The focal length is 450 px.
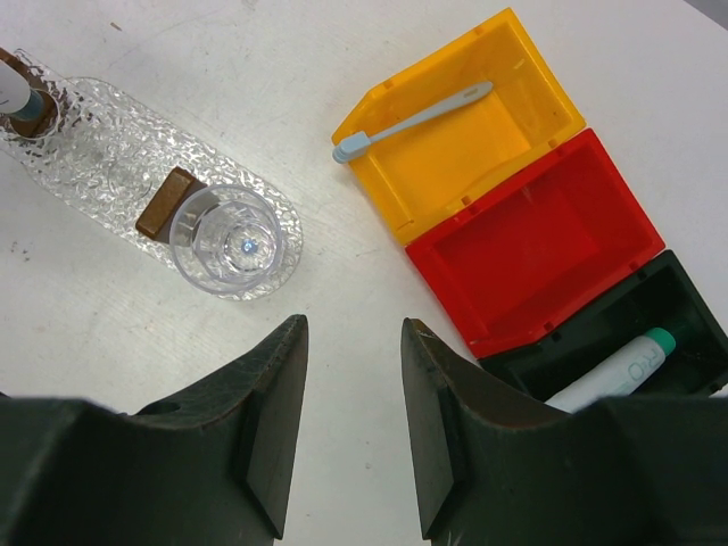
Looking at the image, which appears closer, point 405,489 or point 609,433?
point 609,433

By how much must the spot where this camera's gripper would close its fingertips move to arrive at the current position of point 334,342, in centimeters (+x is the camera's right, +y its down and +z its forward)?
(-2.3, 5.0, 28.0)

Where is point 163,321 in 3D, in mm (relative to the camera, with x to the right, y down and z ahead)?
(-187, 47, 421)

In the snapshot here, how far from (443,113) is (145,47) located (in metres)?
0.29

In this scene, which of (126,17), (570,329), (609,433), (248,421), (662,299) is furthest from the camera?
(126,17)

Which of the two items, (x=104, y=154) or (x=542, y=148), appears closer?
(x=542, y=148)

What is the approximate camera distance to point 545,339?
0.36m

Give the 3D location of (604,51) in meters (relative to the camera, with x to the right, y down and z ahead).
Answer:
(0.249, -0.225, 0.454)

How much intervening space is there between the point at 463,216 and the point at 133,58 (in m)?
0.35

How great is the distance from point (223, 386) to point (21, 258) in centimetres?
44.3

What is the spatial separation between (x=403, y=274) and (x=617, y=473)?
40.3 centimetres

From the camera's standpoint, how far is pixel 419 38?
0.44 meters

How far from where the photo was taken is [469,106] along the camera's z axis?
0.44m

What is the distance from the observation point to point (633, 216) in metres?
0.37

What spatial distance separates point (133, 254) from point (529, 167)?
364 millimetres

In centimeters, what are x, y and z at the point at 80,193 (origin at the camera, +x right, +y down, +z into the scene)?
(-26.5, -7.3, 41.8)

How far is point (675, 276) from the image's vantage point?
36.9 cm

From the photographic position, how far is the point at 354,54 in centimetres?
44.0

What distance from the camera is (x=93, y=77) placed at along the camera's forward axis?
0.42 m

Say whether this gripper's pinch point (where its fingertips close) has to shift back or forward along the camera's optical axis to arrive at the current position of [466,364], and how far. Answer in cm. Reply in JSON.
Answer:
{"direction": "back", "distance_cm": 4.8}

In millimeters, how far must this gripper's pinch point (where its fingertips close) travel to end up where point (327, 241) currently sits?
289

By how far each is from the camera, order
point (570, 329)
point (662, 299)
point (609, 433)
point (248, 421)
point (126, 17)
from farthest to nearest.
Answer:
1. point (126, 17)
2. point (662, 299)
3. point (570, 329)
4. point (248, 421)
5. point (609, 433)

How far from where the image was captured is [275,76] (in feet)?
1.43

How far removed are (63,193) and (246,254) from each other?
0.597 feet

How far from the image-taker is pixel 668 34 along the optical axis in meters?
0.46

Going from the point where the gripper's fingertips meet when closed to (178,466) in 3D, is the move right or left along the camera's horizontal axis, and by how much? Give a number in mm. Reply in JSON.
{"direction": "left", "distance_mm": 18}

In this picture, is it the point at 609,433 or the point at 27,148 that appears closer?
the point at 609,433
